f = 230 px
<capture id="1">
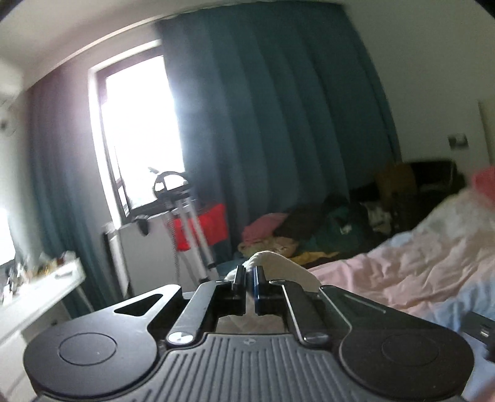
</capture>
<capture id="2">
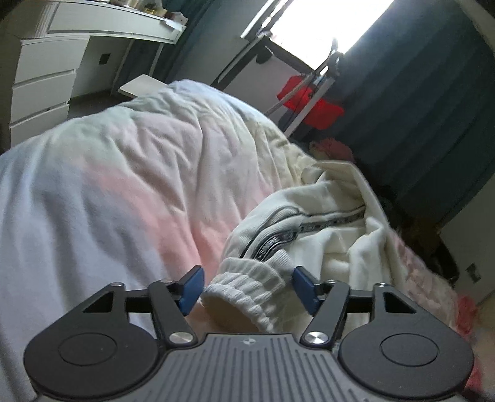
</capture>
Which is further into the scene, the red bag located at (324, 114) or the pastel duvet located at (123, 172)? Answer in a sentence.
Measured from the camera, the farther of the red bag located at (324, 114) and the pastel duvet located at (123, 172) is the red bag.
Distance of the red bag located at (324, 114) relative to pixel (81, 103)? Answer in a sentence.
Pixel (81, 103) and the red bag located at (324, 114) sit about 1.64 meters from each other.
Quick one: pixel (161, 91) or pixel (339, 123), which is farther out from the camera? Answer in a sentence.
Of pixel (339, 123) and pixel (161, 91), the camera is farther from pixel (339, 123).
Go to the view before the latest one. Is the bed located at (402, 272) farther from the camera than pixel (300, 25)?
No.
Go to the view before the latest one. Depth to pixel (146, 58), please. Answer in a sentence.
Pixel (146, 58) is at a depth of 1.45 meters.
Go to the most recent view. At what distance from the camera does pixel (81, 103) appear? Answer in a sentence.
The camera is separated from pixel (81, 103) by 1.19 meters.
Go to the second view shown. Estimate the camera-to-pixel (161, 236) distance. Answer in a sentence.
In camera coordinates, pixel (161, 236) has a depth of 0.19 meters.
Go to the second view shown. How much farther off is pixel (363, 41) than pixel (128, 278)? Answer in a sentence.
Along the optical axis, pixel (363, 41) is offset behind pixel (128, 278) by 0.93 meters.
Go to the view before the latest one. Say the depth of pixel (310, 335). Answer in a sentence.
The depth of pixel (310, 335) is 0.06 meters.
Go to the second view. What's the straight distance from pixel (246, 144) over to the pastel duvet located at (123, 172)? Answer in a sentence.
The actual distance between pixel (246, 144) and the pastel duvet located at (123, 172) is close to 0.25 meters.
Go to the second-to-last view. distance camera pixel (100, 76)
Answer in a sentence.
The camera sees pixel (100, 76) at a depth of 1.43 meters.
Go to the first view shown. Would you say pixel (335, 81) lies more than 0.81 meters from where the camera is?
Yes.
